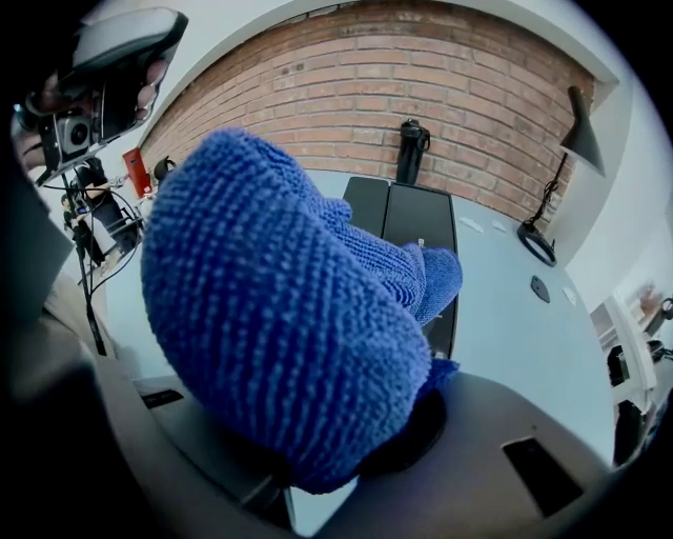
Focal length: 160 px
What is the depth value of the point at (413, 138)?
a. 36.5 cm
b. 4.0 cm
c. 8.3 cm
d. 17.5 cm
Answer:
a.
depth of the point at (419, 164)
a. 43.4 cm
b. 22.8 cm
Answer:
a.
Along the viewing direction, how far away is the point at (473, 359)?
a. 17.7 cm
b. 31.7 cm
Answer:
a.
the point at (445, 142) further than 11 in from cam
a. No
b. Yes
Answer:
b.
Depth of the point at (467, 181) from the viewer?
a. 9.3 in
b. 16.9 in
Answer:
b.
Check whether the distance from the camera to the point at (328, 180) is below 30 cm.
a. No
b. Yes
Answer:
a.
